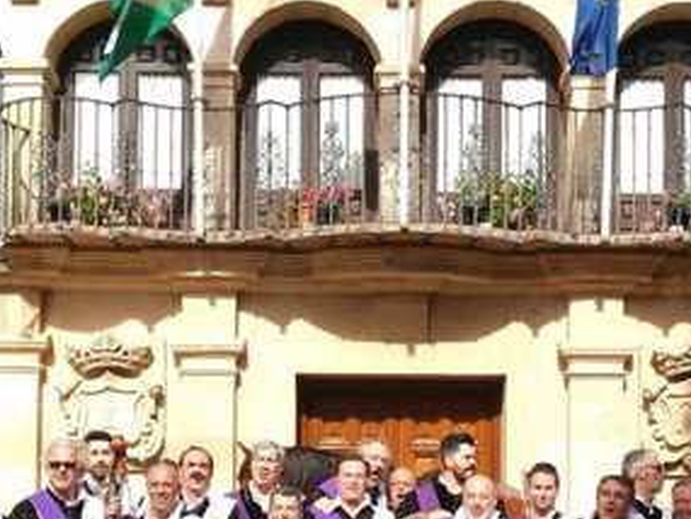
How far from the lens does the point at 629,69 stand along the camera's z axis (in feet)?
55.1

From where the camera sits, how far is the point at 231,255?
14984 mm

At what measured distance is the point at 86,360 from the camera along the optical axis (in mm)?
15110

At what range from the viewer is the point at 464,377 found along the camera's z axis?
15.4m

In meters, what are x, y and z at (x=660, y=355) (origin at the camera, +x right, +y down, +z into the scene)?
(3.04, 0.92, 15.18)

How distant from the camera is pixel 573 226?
15.4 m

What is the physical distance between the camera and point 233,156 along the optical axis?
16249mm

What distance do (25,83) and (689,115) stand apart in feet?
22.7

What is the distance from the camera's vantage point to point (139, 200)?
15.2m

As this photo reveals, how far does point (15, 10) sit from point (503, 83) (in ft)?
16.7

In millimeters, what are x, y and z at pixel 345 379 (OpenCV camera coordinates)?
(0, 1186, 15521)

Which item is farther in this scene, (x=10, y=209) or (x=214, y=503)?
(x=10, y=209)

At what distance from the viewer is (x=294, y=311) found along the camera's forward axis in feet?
50.1

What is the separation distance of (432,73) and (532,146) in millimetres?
1319

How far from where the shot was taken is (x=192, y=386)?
49.6ft

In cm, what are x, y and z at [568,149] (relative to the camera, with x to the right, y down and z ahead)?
(226, -111, 1611)

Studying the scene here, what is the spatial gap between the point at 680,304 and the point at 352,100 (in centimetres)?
399

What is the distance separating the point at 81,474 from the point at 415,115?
696 centimetres

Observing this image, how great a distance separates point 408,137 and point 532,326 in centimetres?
220

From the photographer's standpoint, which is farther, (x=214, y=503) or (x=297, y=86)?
(x=297, y=86)
